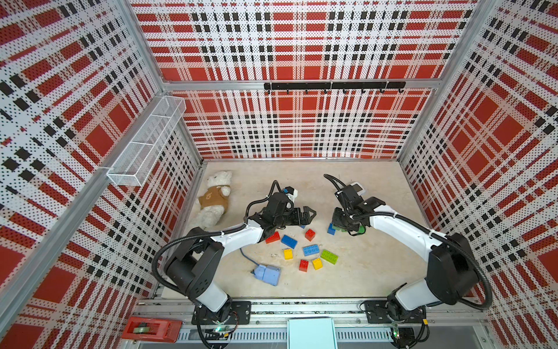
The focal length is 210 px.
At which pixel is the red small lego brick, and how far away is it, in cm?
(309, 234), 90.5 cm
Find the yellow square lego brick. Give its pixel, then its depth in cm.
(288, 253), 87.2 cm
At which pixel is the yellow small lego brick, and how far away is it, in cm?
(317, 263), 85.2 cm
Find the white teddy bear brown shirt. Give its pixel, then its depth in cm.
(213, 204), 95.1 cm
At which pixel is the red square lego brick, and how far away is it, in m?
(304, 265), 0.824 m
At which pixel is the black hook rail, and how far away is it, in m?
(381, 86), 0.909 m
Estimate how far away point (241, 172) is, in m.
1.192
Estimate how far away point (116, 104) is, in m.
0.691
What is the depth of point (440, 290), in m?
0.452
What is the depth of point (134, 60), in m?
0.776
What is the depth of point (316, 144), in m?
1.227
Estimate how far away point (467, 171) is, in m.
0.808
